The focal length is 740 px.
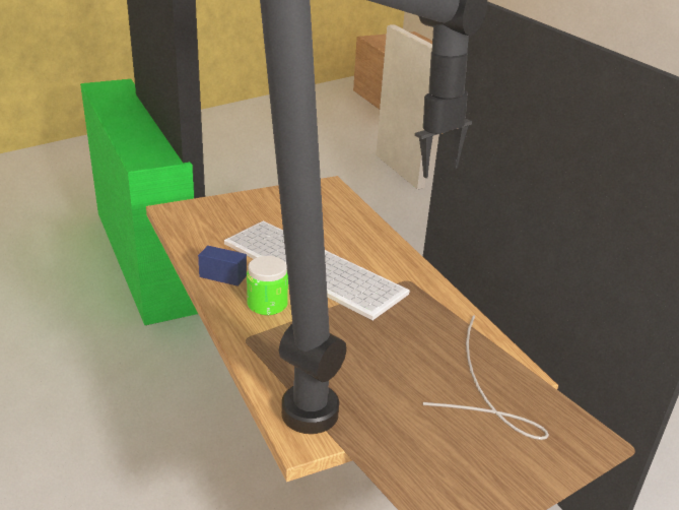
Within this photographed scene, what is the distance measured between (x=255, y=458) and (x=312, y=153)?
1.332 m

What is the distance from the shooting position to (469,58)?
6.499 ft

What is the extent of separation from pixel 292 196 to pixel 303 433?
44.2cm

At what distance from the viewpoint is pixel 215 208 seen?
6.155 feet

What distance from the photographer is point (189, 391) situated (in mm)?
2279

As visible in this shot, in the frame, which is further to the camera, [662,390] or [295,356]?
[662,390]

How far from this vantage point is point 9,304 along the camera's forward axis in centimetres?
261.3

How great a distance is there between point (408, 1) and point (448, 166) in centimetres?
117.6

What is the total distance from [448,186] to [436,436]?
1089 mm

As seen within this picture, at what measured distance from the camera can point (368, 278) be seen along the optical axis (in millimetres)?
1603

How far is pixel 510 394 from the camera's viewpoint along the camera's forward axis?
133.3 cm

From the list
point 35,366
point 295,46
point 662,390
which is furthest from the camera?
point 35,366

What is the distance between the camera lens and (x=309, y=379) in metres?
1.181

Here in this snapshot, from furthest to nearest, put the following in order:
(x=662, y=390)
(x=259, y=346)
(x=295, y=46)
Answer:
(x=662, y=390), (x=259, y=346), (x=295, y=46)

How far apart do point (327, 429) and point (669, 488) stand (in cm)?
130.1

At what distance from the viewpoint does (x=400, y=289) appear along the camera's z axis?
5.169 feet

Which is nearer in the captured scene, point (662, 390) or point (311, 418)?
point (311, 418)

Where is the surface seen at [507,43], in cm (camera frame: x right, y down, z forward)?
(41.1, -51.6, 182.9)

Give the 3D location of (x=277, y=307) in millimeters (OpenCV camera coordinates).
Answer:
(-125, 106, 1490)

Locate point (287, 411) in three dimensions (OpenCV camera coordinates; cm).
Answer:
(-8.5, 25.9, 121.6)

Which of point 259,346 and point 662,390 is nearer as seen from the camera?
point 259,346

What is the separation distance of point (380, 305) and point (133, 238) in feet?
3.811

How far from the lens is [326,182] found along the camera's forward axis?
2040 millimetres
